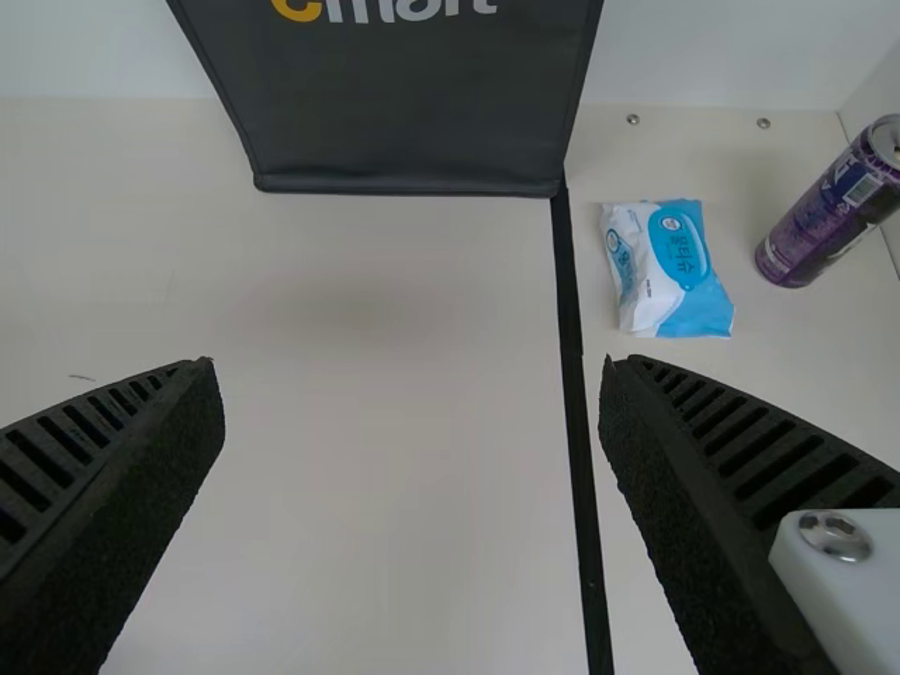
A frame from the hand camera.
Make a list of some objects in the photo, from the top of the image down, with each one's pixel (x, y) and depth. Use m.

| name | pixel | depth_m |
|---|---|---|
| black bag | [322, 96] | 0.445 |
| purple can | [861, 190] | 0.391 |
| blue white wipes packet | [667, 283] | 0.438 |

